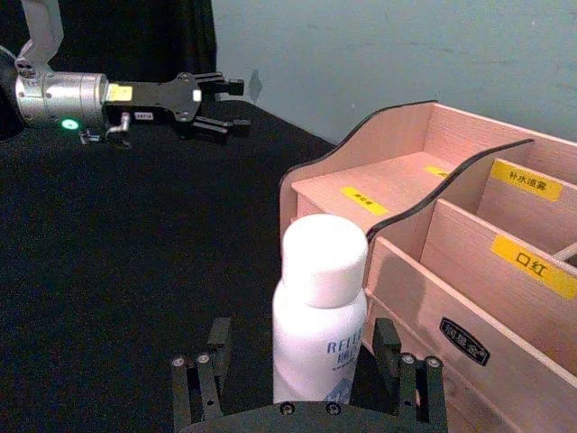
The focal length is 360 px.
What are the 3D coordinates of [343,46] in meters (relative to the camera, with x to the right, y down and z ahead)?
(0.091, -0.270, 0.560)

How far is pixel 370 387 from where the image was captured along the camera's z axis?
247mm

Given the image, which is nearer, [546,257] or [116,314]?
[546,257]

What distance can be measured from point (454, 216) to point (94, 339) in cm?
28.8

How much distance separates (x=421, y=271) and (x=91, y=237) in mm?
346

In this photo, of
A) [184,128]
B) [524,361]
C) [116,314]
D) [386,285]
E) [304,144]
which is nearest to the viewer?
[524,361]

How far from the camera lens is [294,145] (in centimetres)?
63.4

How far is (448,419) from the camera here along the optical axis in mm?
217

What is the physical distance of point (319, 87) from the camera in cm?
64.2

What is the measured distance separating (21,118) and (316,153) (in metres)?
0.407

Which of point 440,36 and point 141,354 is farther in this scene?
point 440,36

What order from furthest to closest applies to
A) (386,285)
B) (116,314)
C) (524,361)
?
(116,314), (386,285), (524,361)

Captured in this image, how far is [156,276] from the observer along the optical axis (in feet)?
1.114

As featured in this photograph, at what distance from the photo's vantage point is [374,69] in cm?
52.3

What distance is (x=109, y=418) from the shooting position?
0.227 m

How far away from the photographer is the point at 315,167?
329 mm

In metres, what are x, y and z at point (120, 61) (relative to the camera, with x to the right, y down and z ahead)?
(-0.411, -0.383, 0.871)

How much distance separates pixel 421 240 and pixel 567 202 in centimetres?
9.7

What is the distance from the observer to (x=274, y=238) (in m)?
0.396

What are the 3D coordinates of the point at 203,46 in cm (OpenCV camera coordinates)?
(-22.0, -45.2, 93.6)

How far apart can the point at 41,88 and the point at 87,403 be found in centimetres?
28.7

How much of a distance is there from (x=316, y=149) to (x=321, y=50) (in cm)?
16.8

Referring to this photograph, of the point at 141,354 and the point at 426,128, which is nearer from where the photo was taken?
the point at 141,354
